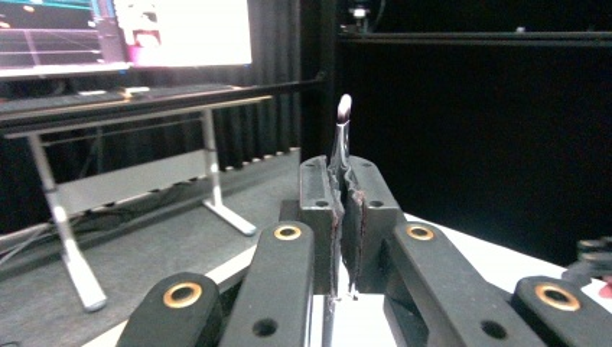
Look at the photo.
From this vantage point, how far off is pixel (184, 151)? about 1.96m
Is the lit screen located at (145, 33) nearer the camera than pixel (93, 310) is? no
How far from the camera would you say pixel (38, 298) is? about 1.24m
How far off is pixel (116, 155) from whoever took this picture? about 1.68m
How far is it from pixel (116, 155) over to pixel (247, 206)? about 0.77m
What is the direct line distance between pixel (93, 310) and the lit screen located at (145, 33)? about 1.14m
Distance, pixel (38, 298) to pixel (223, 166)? about 1.30m
